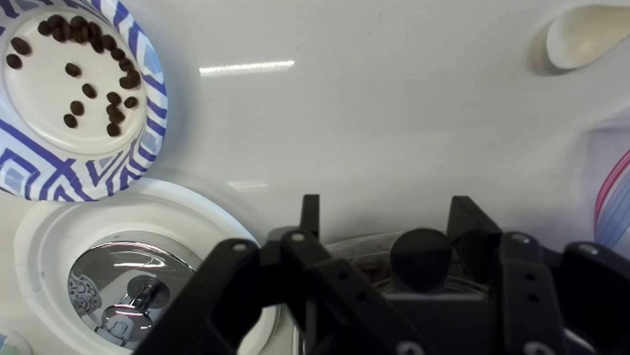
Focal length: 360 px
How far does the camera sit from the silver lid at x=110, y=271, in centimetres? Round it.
Roughly 31 centimetres from the viewpoint.

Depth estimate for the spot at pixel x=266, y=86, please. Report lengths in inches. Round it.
It's about 10 inches away.

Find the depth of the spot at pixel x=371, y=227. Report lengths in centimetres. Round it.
About 30 centimetres from the camera.

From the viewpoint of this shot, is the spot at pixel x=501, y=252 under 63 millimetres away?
No

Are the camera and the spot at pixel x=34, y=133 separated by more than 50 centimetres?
No

